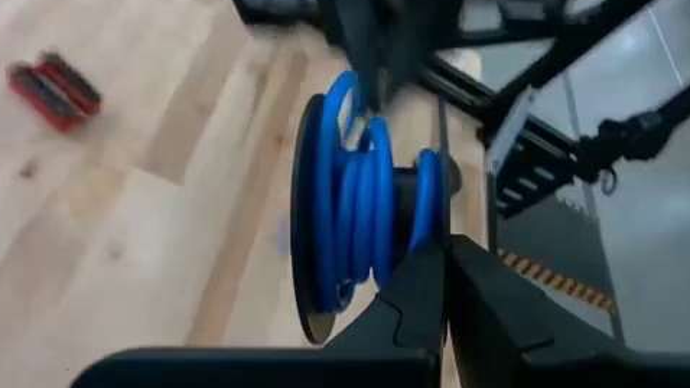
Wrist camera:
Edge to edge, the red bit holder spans 47mm.
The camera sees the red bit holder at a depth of 419mm.
